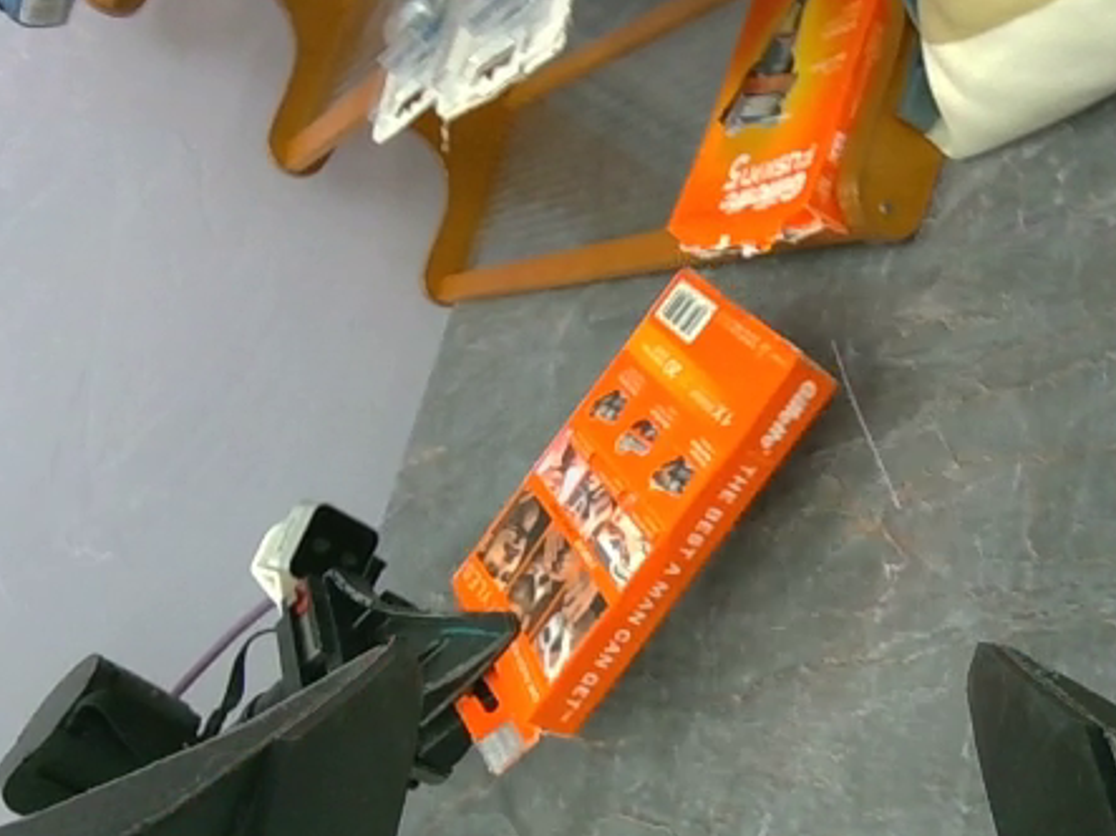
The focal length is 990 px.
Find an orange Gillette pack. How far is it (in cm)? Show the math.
Location: (706, 399)
Edge pixels: (465, 721), (762, 324)
Span in pixels = sqrt((762 - 465)^2 + (721 - 324)^2) = 496 px
Actual span: about 20.4 cm
Distance from the camera = focal length * actual span / span in pixels = 990 * 20.4 / 496 = 40.7 cm
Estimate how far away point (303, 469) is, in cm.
75.6
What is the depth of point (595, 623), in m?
0.371
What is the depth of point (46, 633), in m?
0.672
